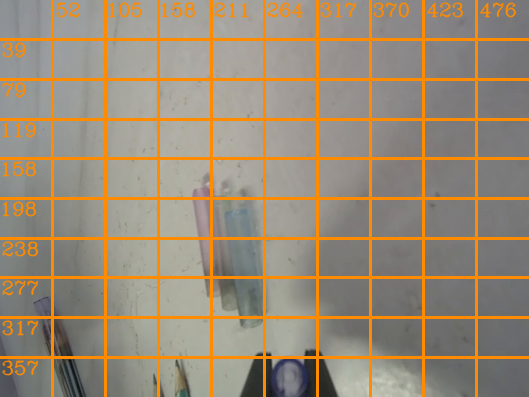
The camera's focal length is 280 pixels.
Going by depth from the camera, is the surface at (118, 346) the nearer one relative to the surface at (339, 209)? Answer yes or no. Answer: no
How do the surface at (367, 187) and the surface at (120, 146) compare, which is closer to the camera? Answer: surface at (367, 187)
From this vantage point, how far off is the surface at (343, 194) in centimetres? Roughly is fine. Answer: 9
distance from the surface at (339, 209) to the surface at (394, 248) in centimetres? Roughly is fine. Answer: 2
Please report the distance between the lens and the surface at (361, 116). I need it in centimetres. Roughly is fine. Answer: 9
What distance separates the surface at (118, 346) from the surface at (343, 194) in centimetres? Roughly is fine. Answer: 23
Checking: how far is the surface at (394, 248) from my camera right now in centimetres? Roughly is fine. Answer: 9
